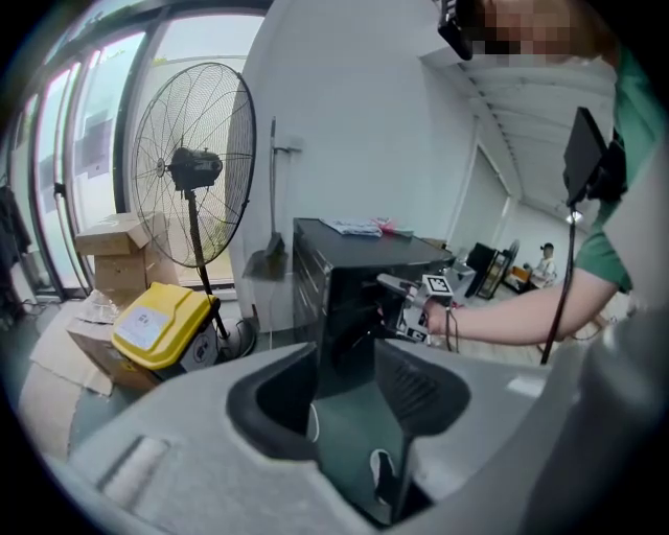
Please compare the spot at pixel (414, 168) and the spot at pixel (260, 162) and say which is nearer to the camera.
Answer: the spot at pixel (260, 162)
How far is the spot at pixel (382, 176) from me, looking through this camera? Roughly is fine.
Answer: around 42 inches
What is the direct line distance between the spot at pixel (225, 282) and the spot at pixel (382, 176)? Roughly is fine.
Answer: around 61 inches
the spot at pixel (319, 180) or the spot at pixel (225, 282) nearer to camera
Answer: the spot at pixel (319, 180)
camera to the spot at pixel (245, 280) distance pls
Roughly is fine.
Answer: around 38 inches
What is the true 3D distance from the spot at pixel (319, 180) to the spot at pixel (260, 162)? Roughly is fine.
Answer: around 14 inches
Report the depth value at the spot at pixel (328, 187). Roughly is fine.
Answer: around 37 inches
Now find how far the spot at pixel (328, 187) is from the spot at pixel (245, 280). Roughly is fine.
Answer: around 32 inches
